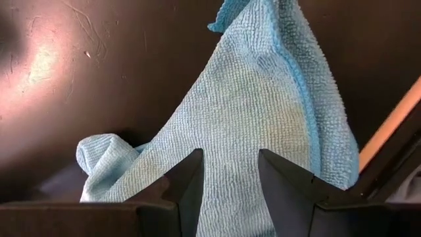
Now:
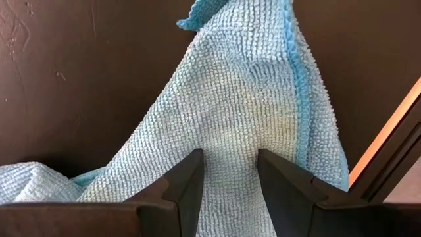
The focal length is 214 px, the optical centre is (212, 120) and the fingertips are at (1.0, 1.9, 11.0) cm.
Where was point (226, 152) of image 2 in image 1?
[242, 133]
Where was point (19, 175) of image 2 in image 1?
[103, 141]
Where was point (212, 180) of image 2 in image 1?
[229, 157]
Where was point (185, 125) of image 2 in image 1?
[210, 106]
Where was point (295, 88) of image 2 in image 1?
[293, 77]
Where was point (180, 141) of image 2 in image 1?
[205, 119]
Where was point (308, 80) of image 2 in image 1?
[303, 70]
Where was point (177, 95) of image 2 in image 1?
[206, 81]
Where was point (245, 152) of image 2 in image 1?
[259, 133]
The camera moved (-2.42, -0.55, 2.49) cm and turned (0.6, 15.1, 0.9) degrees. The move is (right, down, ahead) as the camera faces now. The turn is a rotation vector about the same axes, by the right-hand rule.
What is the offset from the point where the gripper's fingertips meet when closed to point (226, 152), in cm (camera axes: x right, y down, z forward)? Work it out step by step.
In image 1: (242, 133)
Lens distortion: small
Corrected for the turn = (242, 133) rotated by (-0.6, -15.1, -0.9) degrees = (185, 135)
Parallax in x = 185 - 226 = -41 px
Pixels from centre = 185 - 212 = -27 px
Depth = (focal length * move right - pixels from centre * move ahead) / parallax = (214 * (-2.42) - (-27) * 2.49) / (-41) = (-517.88 - (-67.23)) / (-41) = -450.65 / (-41) = 11.0 cm
Right of the camera = (x - centre x) * depth / focal length = (226 - 212) * 11.0 / 214 = 0.7 cm
Down from the camera = (y - centre y) * depth / focal length = (152 - 120) * 11.0 / 214 = 1.6 cm
From the fingertips = (right, down, depth) - fingertips = (0.7, 1.6, 11.0) - (1.0, 1.9, 11.0) = (-0.3, -0.3, 0.0) cm
Is that point where the fingertips would close? yes
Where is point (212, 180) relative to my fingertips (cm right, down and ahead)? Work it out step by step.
In image 1: (229, 157)
Lens distortion: small
Corrected for the turn = (229, 157) rotated by (-0.6, -15.1, -0.9) degrees = (173, 160)
Parallax in x = 173 - 212 = -39 px
Pixels from centre = 173 - 212 = -39 px
Depth = (focal length * move right - pixels from centre * move ahead) / parallax = (214 * (-2.42) - (-39) * 2.49) / (-39) = (-517.88 - (-97.11)) / (-39) = -420.77 / (-39) = 10.8 cm
Right of the camera = (x - centre x) * depth / focal length = (212 - 212) * 10.8 / 214 = 0.0 cm
Down from the camera = (y - centre y) * depth / focal length = (180 - 120) * 10.8 / 214 = 3.0 cm
From the fingertips = (right, down, depth) - fingertips = (0.0, 3.0, 10.8) - (1.0, 1.9, 11.0) = (-1.0, 1.1, -0.2) cm
Is that point where the fingertips would close? yes
